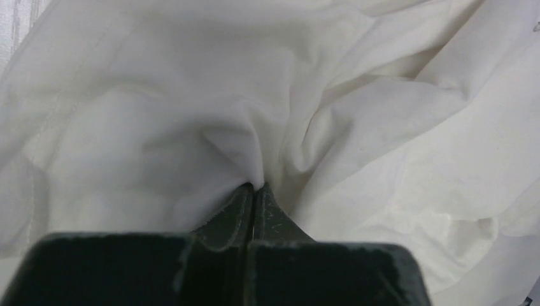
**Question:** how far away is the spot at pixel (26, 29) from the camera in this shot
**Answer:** 9.6 centimeters

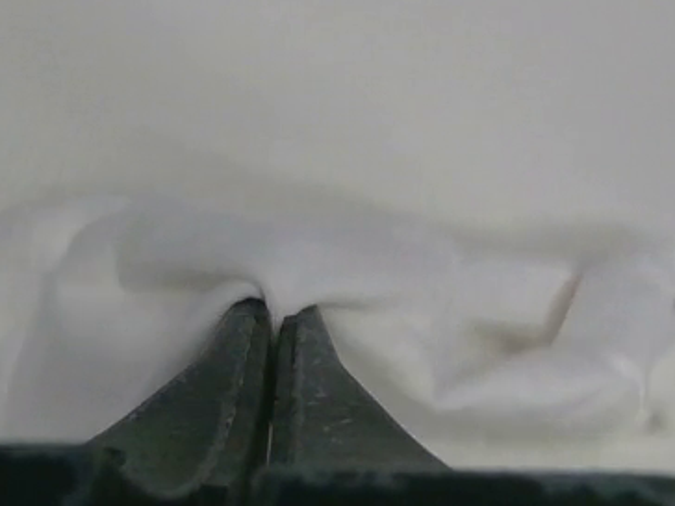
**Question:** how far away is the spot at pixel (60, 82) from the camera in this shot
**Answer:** 26.7 centimeters

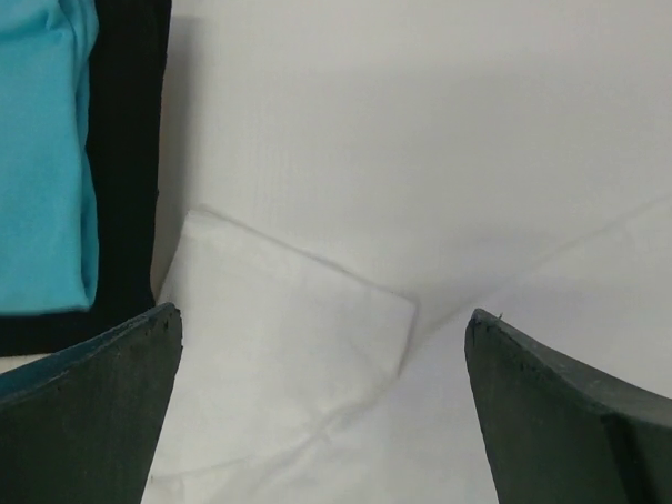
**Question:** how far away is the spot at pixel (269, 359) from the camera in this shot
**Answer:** 32.0 centimeters

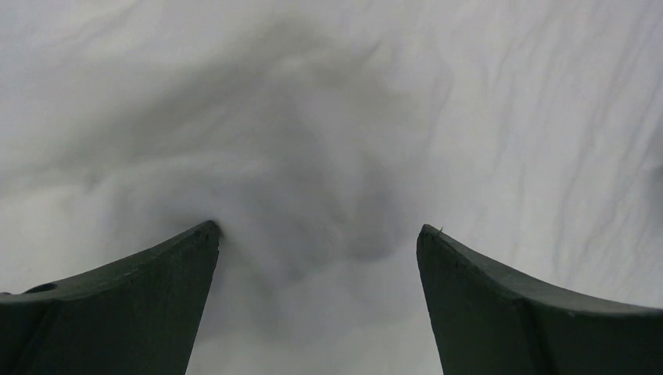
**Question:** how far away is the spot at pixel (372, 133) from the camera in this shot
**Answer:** 17.3 centimeters

